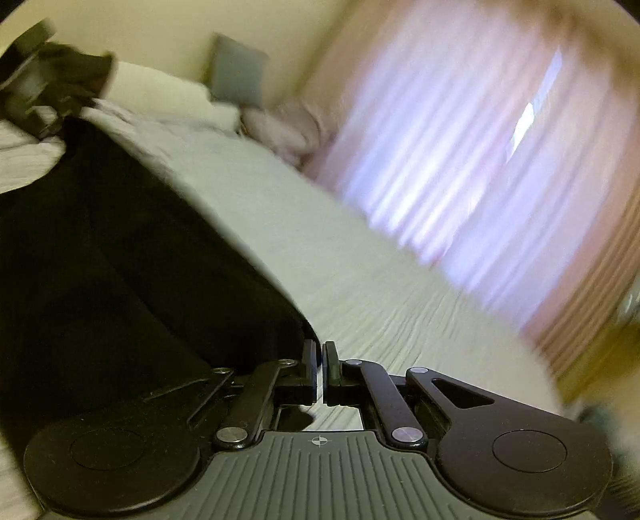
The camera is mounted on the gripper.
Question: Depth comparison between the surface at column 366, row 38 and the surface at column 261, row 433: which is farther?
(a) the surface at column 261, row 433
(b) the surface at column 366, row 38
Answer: (b) the surface at column 366, row 38

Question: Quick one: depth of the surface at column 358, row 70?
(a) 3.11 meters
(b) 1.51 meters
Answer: (b) 1.51 meters

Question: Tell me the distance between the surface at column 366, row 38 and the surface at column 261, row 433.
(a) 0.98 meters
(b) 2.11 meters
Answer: (b) 2.11 meters

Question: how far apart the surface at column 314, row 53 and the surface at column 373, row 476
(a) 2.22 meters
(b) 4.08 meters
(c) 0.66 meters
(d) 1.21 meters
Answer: (a) 2.22 meters

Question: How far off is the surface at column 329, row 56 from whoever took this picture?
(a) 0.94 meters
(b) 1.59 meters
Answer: (b) 1.59 meters

